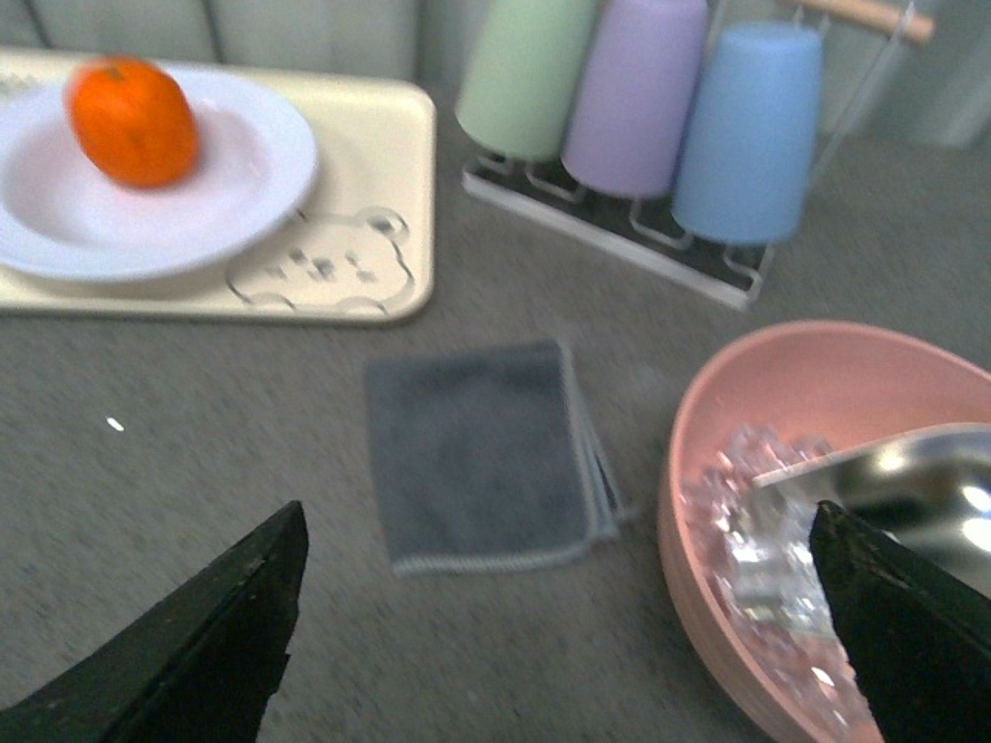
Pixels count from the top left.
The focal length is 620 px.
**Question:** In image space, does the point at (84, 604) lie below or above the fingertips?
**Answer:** In the image, the point at (84, 604) is below the fingertips.

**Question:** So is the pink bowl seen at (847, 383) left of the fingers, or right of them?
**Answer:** My answer: right.

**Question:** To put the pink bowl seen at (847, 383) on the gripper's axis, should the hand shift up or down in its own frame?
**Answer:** You'd move down.

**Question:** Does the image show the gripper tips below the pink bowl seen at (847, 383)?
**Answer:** Yes.

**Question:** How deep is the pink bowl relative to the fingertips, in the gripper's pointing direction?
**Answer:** About 192 millimeters.

